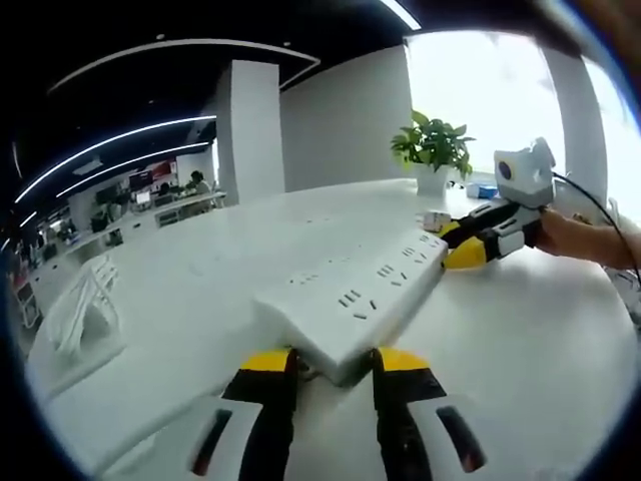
The photo places pixel (153,267) at a depth of 263 millimetres.
The direct distance between pixel (401,326) and pixel (153,267) works out to 371 millimetres.
The straight-line distance between pixel (189,365) and pixel (217,287) is 110 millimetres.
The camera depth at pixel (247,317) is 167 millimetres.
Measured point to point, pixel (247,317) and pixel (442,179) are 847 millimetres apart.
